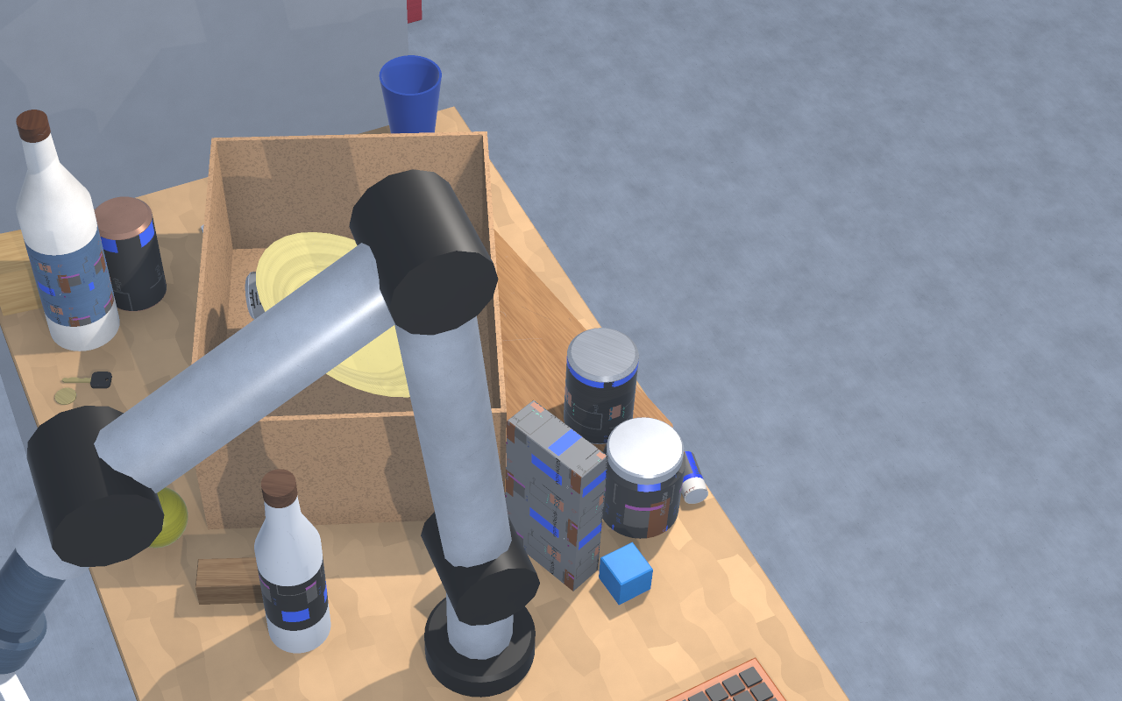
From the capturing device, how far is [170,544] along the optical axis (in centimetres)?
171.9

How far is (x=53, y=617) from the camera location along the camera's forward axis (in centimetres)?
253.4

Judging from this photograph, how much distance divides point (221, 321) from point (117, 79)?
1.496ft

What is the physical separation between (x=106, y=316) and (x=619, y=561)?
2.076ft

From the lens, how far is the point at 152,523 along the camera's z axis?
1241 mm

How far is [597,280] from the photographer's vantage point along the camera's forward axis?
3027 millimetres

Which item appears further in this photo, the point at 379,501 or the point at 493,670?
the point at 379,501

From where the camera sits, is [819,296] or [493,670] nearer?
[493,670]

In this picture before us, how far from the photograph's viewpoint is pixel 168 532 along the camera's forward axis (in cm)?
168.4

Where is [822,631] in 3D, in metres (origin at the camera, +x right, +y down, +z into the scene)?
(0.391, 0.420, 2.564)

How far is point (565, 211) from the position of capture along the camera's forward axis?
3.140 m

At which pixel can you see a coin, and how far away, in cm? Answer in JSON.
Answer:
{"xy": [66, 396], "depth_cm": 183.7}

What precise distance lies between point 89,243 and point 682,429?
1258mm

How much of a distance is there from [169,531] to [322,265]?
31.4 cm

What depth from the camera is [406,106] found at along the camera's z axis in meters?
2.051

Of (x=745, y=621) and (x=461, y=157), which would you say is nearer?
(x=745, y=621)

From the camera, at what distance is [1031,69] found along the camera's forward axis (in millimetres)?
3458

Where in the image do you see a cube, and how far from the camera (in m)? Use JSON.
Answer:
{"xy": [625, 573], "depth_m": 1.670}

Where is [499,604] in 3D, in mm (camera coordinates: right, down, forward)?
(-55, 224, 1517)
